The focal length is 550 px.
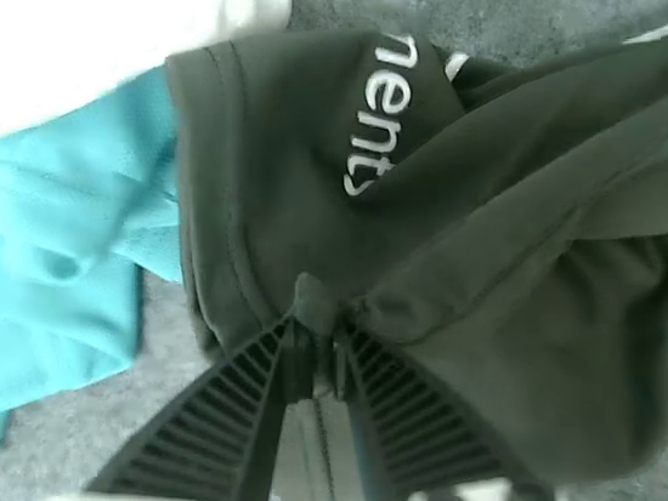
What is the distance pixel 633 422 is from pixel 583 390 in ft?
0.063

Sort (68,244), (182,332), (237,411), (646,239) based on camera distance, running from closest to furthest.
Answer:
(237,411) < (68,244) < (646,239) < (182,332)

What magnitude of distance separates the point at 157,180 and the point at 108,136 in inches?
0.76

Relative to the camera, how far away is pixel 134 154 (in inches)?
6.02

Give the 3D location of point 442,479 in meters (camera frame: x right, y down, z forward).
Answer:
(0.016, 0.034, 0.082)

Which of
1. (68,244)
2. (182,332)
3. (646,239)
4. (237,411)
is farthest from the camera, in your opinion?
(182,332)

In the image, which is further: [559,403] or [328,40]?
[559,403]

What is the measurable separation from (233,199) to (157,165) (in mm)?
28

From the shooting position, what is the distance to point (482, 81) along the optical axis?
18.3 centimetres

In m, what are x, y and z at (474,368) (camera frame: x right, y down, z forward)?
(0.046, 0.039, 0.181)

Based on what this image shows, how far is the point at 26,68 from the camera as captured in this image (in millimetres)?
143

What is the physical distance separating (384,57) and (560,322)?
10.3 centimetres

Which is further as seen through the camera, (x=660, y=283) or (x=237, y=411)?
(x=660, y=283)

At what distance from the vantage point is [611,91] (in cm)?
15.9

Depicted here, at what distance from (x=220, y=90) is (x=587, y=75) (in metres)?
0.106

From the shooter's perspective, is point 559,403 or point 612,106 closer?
point 612,106

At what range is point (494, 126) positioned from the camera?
161 mm

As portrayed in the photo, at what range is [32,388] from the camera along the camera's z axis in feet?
0.648

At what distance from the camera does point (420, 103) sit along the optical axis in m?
0.168

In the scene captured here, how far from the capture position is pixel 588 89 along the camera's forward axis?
160 millimetres

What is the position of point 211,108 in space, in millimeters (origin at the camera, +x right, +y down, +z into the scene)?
(-32, -37, 145)

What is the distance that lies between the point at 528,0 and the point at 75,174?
0.498 feet

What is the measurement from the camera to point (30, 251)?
0.145 m
